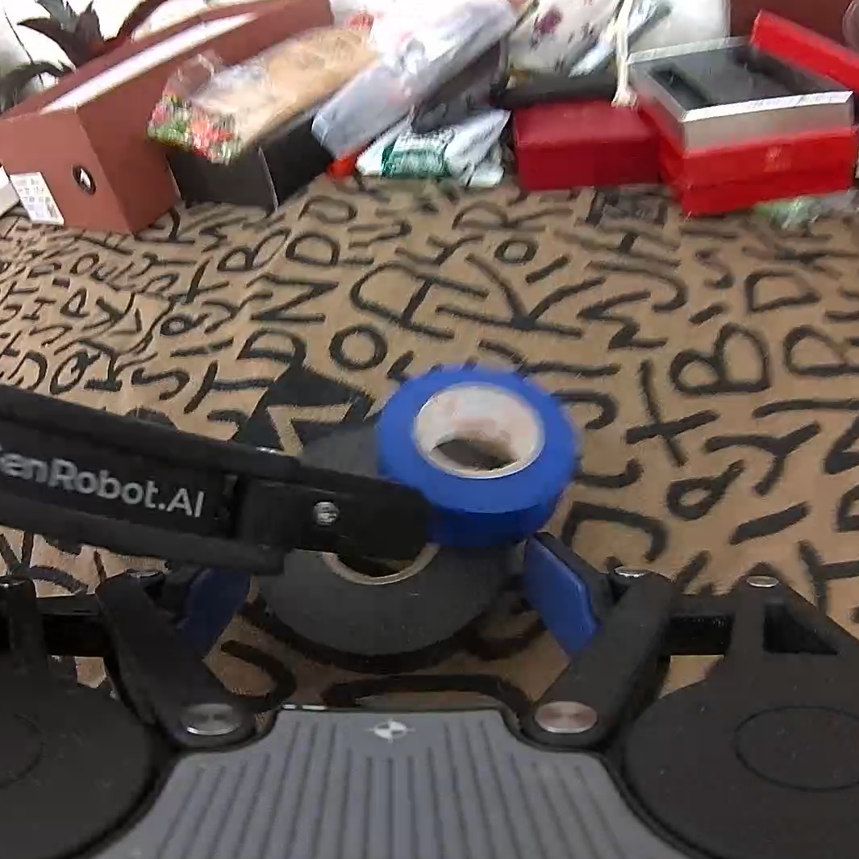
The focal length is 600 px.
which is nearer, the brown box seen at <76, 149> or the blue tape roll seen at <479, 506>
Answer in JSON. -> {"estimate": "blue tape roll"}
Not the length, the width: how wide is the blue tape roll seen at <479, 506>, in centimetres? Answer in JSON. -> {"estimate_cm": 5.6}
